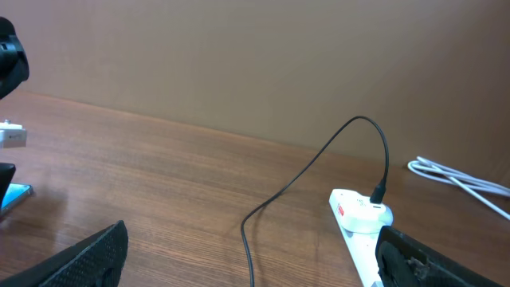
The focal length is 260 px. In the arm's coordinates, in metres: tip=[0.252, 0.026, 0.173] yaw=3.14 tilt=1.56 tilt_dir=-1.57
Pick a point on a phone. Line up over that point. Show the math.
Phone: pixel (18, 190)
Going straight down, the gripper lands: below the image
Offset right in the image ≈ -0.293 m
Offset up in the image ≈ 0.213 m
Image right, in the arm's axes = (cos(yaw), sin(yaw)) = (cos(3.14), sin(3.14)) = (-1.000, 0.002)
Image up, in the arm's axes = (-sin(yaw), cos(yaw)) = (-0.002, -1.000)
Move = offset right * image right + offset up * image up = -0.293 * (-1.000, 0.002) + 0.213 * (-0.002, -1.000) = (0.293, -0.214) m
Target = tip + move = (0.252, 0.026) + (0.293, -0.214) = (0.545, -0.188) m
Length of the move = sqrt(0.293^2 + (-0.214)^2) = 0.363 m
Lined up already (within 0.02 m)? 0.363 >= 0.02, so no
